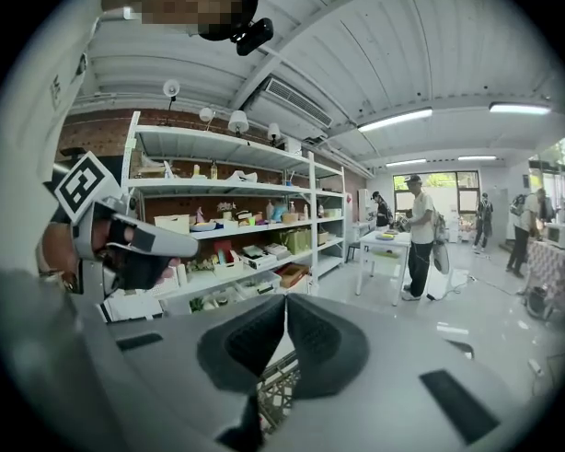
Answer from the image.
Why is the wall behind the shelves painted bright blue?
The wall behind the shelves isn't bright blue; it is reddish-brown brick.
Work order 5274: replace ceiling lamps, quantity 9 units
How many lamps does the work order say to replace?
9 units
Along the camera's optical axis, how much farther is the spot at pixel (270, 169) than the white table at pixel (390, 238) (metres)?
0.69 m.
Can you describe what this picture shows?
A wide-angle view from a gripper shows a bright room with white shelves full of assorted items along a brick wall and several people standing farther back.
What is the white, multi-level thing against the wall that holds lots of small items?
A shelving unit
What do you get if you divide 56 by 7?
Dividing 56 by 7 gives 8.
